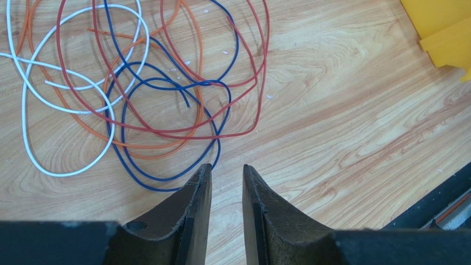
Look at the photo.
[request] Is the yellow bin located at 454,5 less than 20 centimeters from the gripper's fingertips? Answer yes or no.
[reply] No.
